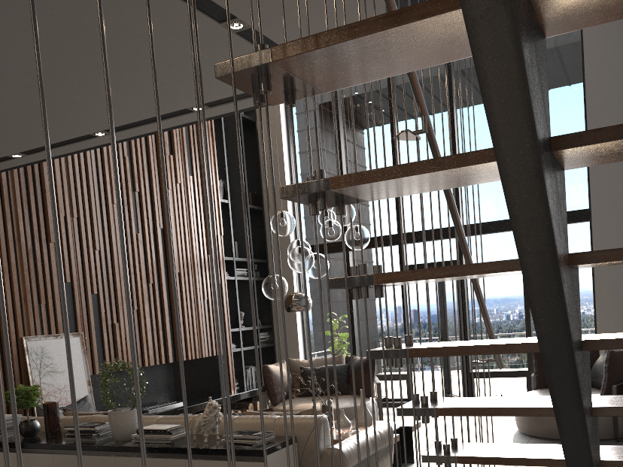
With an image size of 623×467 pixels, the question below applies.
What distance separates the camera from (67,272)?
6.59 metres

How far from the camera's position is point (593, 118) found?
856 centimetres

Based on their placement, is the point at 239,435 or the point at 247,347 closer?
the point at 239,435

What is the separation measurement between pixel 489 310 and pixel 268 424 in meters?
5.76

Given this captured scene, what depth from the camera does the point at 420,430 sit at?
741 centimetres

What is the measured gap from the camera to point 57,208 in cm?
665

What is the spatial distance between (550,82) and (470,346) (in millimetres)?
7986

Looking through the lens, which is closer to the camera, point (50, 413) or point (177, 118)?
point (177, 118)

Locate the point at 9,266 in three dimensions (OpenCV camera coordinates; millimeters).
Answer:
(-2742, 301, 6019)

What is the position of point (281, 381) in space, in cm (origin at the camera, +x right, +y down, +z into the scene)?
(-7, 34, 147)

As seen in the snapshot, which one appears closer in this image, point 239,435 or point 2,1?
point 2,1

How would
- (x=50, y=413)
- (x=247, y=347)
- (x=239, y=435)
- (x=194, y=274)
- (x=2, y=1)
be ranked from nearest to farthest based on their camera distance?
1. (x=2, y=1)
2. (x=239, y=435)
3. (x=50, y=413)
4. (x=194, y=274)
5. (x=247, y=347)

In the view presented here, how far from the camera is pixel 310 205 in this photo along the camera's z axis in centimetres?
173

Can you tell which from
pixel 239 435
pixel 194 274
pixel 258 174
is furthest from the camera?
pixel 258 174

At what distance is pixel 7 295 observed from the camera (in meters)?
5.91

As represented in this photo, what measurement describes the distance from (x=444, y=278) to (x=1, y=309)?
1160mm

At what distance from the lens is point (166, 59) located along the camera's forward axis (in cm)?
316

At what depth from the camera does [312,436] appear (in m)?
3.93

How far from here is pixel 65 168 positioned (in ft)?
22.4

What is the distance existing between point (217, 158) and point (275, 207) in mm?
8559

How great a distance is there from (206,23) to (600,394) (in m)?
5.30

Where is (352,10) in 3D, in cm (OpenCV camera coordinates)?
(16, -87, 285)

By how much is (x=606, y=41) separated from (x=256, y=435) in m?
7.06
